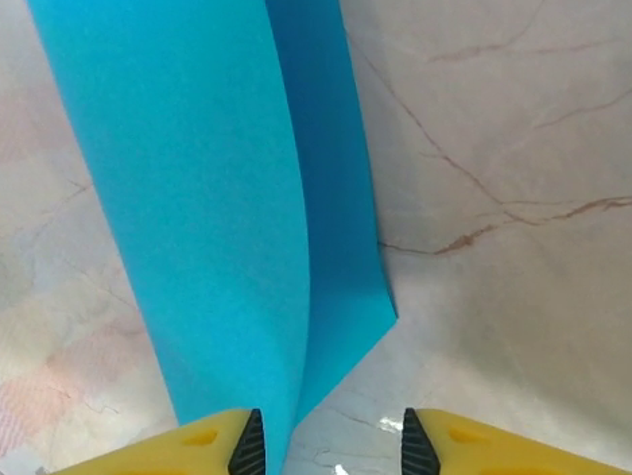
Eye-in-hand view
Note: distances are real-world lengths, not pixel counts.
**How far is the point at (x=15, y=209) away from the point at (x=629, y=416)? Roughly is fine.**
21cm

**i need the depth for the point at (x=15, y=209)
Roughly is fine.**
21cm

**distance from camera to the point at (x=42, y=89)? Roughly is fine.**
16cm

**Find the distance between the point at (x=150, y=73) and the camera. Roughly is fine.**
11cm

